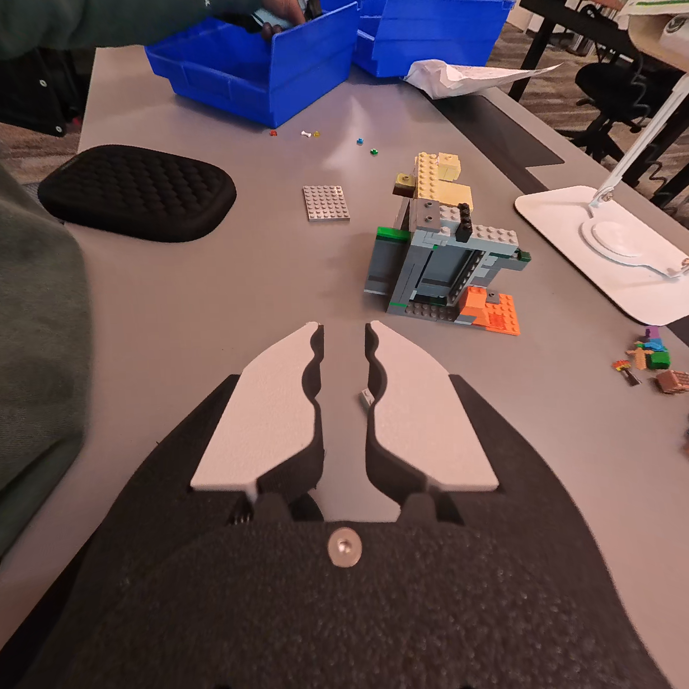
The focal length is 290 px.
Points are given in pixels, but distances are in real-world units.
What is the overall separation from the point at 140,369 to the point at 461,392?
0.234 metres

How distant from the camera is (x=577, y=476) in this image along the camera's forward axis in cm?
21.3

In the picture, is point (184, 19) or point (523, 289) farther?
point (184, 19)

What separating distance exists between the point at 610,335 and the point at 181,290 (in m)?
0.417

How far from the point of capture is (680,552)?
0.636 ft

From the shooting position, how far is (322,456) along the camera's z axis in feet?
0.253

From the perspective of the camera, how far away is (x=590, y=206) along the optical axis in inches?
15.52

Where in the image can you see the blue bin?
(261, 74)

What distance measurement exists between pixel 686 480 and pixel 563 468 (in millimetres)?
98

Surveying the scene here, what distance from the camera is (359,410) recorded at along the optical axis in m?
0.223

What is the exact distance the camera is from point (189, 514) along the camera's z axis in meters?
0.058

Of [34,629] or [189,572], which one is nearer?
[189,572]

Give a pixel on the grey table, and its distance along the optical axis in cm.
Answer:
[205,298], 26.2 cm

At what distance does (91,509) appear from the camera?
17.4cm

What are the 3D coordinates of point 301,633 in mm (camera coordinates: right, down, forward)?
(-6, 41, 41)

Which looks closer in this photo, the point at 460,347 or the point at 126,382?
the point at 126,382

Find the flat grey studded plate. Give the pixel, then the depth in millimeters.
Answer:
(326,203), 350 millimeters

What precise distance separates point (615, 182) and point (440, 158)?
31.3 centimetres

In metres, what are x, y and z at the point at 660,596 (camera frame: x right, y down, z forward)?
(0.197, 0.157, 0.180)

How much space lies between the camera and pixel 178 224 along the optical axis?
0.933ft
